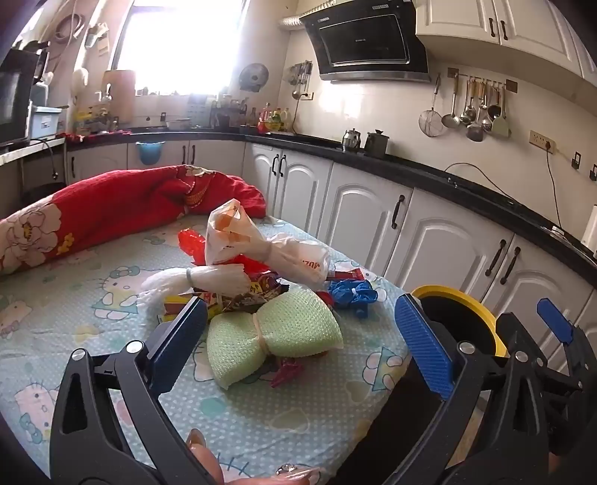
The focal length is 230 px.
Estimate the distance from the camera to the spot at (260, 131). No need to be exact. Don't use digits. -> one thousand seven hundred thirty millimetres
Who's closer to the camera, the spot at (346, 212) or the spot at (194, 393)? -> the spot at (194, 393)
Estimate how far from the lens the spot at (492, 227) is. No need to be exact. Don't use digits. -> five hundred nineteen millimetres
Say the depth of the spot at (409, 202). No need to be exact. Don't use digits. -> seven hundred forty-six millimetres
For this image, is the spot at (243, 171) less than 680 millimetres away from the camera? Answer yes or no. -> no
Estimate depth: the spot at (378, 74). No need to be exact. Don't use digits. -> one thousand one hundred forty-seven millimetres
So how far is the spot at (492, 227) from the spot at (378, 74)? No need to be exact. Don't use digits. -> one thousand two hundred five millimetres
